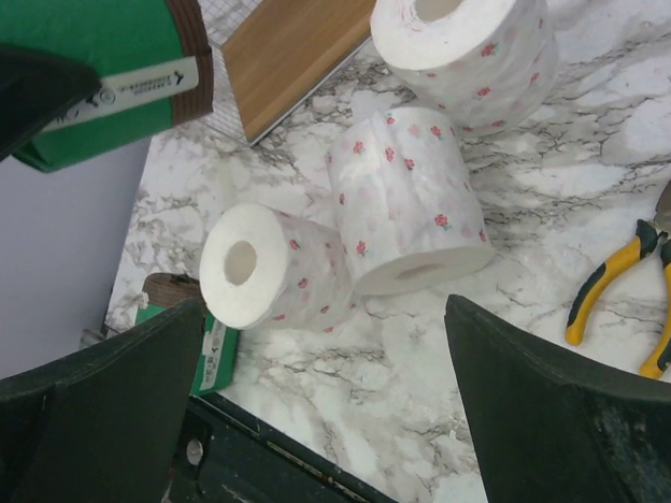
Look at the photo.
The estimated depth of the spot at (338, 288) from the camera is 38.0 cm.
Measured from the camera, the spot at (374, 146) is 30.5 cm away.
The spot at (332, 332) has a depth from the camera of 42.9 cm.
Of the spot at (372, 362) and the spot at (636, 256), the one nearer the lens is the spot at (636, 256).
